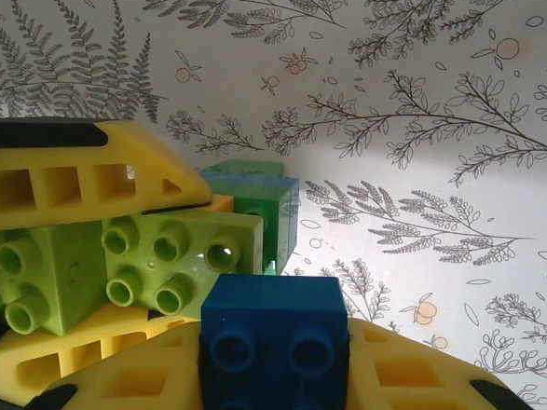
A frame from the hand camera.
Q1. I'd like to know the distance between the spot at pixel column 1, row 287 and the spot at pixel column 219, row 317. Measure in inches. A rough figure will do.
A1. 3 in

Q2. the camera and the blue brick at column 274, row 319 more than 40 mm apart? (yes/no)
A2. Yes

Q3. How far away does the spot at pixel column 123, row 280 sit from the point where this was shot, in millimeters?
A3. 106 mm

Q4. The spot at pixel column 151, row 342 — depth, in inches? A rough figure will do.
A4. 3 in

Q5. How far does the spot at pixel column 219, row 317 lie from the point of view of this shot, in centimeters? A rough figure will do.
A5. 8 cm

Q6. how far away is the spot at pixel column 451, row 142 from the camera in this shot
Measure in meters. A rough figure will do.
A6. 0.18 m

